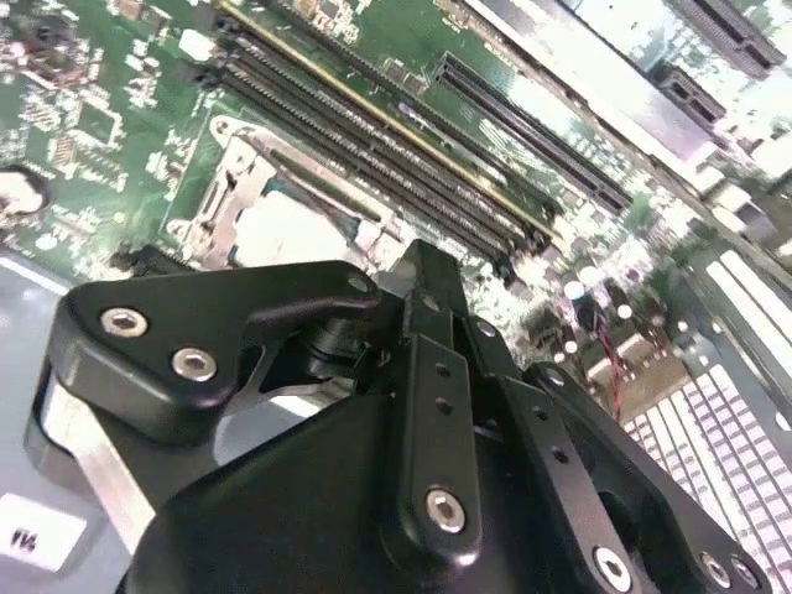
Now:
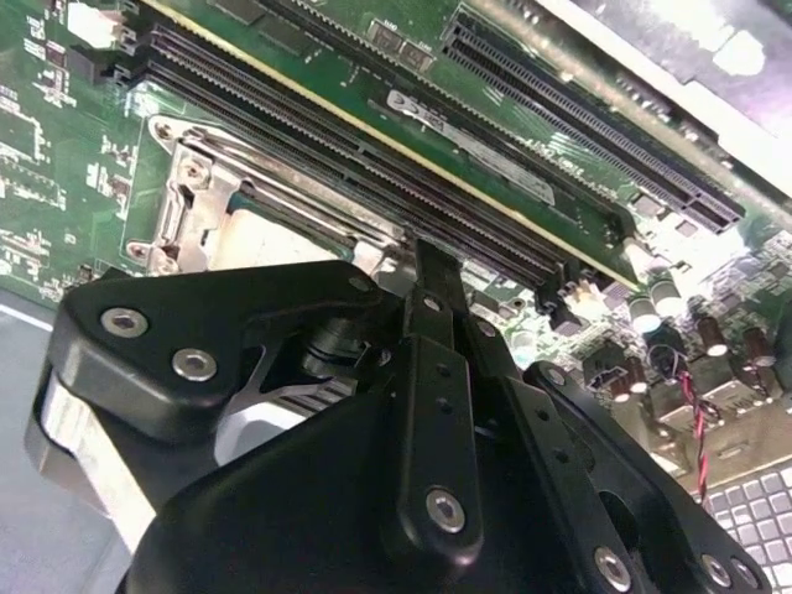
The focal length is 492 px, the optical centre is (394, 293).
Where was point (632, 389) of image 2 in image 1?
[566, 348]
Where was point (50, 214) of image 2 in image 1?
[106, 195]
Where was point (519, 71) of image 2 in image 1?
[486, 96]
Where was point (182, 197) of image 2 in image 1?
[226, 181]
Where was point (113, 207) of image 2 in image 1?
[163, 190]
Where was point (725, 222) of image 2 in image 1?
[620, 206]
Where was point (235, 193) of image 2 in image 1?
[270, 179]
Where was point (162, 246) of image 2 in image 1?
[201, 222]
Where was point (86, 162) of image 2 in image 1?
[150, 151]
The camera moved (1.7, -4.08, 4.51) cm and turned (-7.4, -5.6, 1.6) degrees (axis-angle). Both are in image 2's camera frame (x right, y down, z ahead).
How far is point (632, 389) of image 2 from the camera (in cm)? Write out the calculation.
Match in image 1: (566, 348)
Lens distortion: small
Corrected for the turn = (566, 348) rotated by (7.4, 5.6, -1.6) degrees = (622, 279)
Parallax in y = 279 - 389 = -110 px
Pixels from centre = 279 - 293 = -14 px
Depth = (focal length * move down - pixels from centre * move ahead) / parallax = (492 * (-4.08) - (-14) * 4.51) / (-110) = (-2007.36 - (-63.14)) / (-110) = -1944.22 / (-110) = 17.7 cm
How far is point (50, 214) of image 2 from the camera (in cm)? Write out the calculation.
Match in image 1: (106, 195)
Lens distortion: small
Corrected for the turn = (106, 195) rotated by (7.4, 5.6, -1.6) degrees = (156, 141)
Parallax in x = 156 - 50 = 106 px
Pixels from centre = 156 - 394 = -238 px
Depth = (focal length * move right - pixels from centre * move ahead) / parallax = (492 * 1.7 - (-238) * 4.51) / 106 = (836.4 - (-1073.38)) / 106 = 1909.78 / 106 = 18.0 cm
